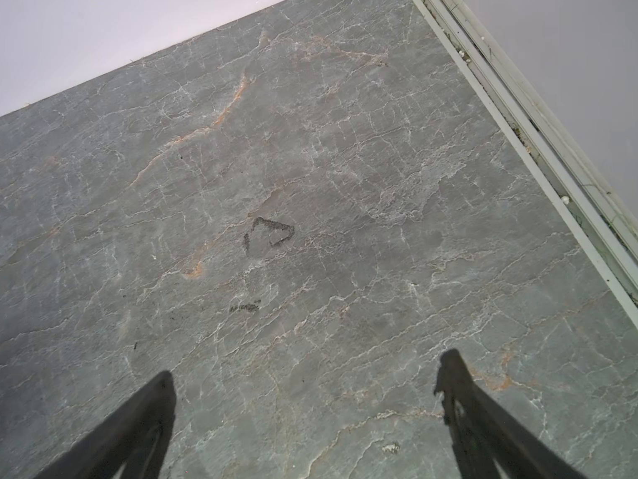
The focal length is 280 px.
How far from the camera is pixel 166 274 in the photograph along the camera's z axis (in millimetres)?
261

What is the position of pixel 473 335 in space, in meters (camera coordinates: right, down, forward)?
(0.113, 0.065, 0.213)

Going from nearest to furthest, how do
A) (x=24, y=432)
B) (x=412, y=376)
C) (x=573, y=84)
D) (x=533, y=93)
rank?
(x=412, y=376) < (x=24, y=432) < (x=573, y=84) < (x=533, y=93)

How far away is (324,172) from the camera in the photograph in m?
0.270

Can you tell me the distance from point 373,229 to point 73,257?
0.303 metres

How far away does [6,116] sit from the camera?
14.50 inches

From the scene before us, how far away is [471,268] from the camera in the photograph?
0.742 feet

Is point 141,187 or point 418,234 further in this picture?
point 141,187

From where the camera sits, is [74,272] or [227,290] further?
[74,272]

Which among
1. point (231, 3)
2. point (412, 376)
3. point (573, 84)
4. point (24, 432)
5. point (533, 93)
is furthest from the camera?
point (231, 3)

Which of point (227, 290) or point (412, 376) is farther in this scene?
point (227, 290)

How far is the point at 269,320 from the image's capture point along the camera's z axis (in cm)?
23.5

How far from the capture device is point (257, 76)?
12.63 inches

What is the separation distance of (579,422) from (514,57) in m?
0.326

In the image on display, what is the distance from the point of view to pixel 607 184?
258 millimetres

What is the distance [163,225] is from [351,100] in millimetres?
228

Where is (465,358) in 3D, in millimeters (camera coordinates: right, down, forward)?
(105, 79, 209)

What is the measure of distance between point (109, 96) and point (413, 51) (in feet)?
1.239

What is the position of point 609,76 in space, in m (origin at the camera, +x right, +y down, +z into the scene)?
(0.237, -0.125, 0.231)

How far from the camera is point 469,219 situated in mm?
237

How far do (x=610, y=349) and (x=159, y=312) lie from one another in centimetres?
34.3

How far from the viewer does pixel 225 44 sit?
1.135 feet

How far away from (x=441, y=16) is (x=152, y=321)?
0.450 metres
